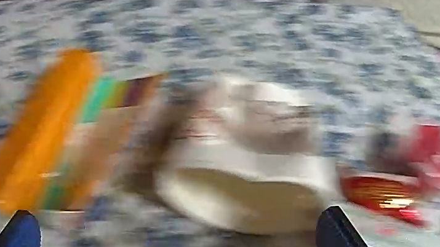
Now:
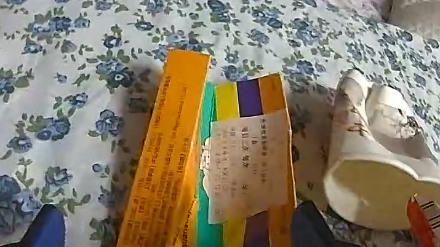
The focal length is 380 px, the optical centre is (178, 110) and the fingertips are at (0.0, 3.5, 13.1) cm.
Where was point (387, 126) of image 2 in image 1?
[262, 123]
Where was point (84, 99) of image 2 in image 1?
out of view
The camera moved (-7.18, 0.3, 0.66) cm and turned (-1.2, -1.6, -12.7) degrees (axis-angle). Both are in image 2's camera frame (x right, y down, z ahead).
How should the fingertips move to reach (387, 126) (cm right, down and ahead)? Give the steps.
Match in image 1: (262, 123)
Lens distortion: too large to triangulate
Depth ~ 18.6 cm
Right of the camera ~ 11.5 cm
Down from the camera ~ 0.9 cm
From the fingertips = (right, down, depth) - fingertips = (11.5, 0.9, 18.6) - (0.0, 3.5, 13.1) = (11.5, -2.6, 5.5) cm
Would the fingertips close on that exact spot? no
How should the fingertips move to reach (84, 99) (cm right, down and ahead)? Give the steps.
Match in image 1: out of view, so can't triangulate
Depth ~ 19.3 cm
Right of the camera = (x - centre x) * depth / focal length = (84 - 178) * 19.3 / 380 = -4.8 cm
Down from the camera = (y - centre y) * depth / focal length = (99 - 110) * 19.3 / 380 = -0.6 cm
From the fingertips = (right, down, depth) - fingertips = (-4.8, -0.6, 19.3) - (0.0, 3.5, 13.1) = (-4.8, -4.1, 6.2) cm
Would the fingertips close on that exact spot? no
